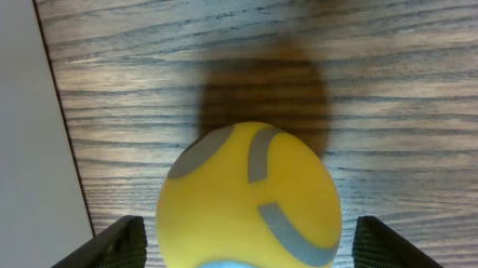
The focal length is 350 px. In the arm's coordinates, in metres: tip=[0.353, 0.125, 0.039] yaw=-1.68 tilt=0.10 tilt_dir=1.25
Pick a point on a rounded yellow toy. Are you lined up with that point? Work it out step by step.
Rounded yellow toy: pixel (250, 220)
Spot straight below the gripper: (242, 236)
Offset right in the picture ≈ 0.003 m
Offset up in the picture ≈ 0.011 m
Picture right, in the arm's axes = (cos(yaw), sin(yaw)) = (cos(-1.68), sin(-1.68)) = (-0.109, -0.994)
Picture up, in the arm's axes = (-sin(yaw), cos(yaw)) = (0.994, -0.109)
Move = offset right · picture right + offset up · picture up = 0.003 · (-0.109, -0.994) + 0.011 · (0.994, -0.109) = (0.011, -0.004) m
New position = tip + move = (0.353, 0.125) + (0.011, -0.004) = (0.364, 0.121) m
Distance to move = √(0.011² + (-0.004)²) = 0.012 m
Lined up (within 0.02 m)? 0.012 < 0.02, so yes
